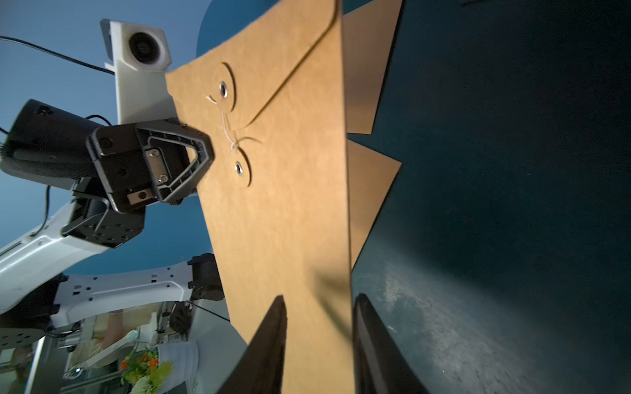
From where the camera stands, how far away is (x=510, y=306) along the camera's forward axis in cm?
21.6

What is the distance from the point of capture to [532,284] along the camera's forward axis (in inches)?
8.17

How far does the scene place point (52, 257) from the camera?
0.30m

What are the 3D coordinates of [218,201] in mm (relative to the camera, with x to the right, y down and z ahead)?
(-78, 13, 178)

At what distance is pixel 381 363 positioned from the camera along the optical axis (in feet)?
0.21

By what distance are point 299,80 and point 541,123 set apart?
26.9 centimetres

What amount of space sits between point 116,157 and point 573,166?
0.40 metres

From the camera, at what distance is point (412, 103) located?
32.7cm

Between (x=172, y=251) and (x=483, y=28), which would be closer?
(x=483, y=28)

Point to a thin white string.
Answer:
(234, 143)

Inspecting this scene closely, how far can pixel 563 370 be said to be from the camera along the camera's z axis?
7.34 inches

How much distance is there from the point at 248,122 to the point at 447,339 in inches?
11.73

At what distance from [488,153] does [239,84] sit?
0.27m

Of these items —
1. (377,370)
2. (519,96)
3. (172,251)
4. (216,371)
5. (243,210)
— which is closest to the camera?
(377,370)

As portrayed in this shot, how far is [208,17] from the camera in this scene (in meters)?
0.65

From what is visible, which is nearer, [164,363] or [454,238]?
[454,238]

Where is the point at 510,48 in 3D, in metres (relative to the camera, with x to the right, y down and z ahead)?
(0.220, -0.142, 0.249)

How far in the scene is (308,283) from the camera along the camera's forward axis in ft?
0.41
